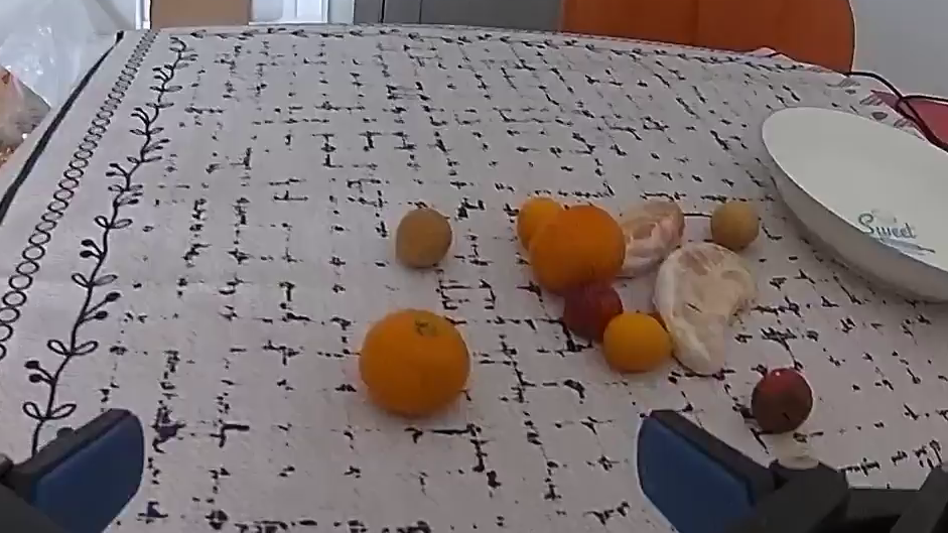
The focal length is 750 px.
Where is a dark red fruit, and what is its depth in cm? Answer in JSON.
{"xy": [780, 404], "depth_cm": 25.4}
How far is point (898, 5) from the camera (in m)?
1.084
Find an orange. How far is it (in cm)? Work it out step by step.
Location: (415, 359)
Endpoints: (389, 314), (438, 410)
Size in pixels = sqrt((438 - 389)^2 + (410 - 314)^2) = 108 px
Physical size ≈ 3.7 cm
Distance from the camera = focal length * physical size / size in pixels = 750 * 3.7 / 108 = 25.7 cm
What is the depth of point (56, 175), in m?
0.378
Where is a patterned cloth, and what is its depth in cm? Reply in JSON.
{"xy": [186, 259], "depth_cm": 32.5}
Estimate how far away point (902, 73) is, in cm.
109.9
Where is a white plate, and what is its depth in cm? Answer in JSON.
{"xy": [903, 209], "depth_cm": 41.9}
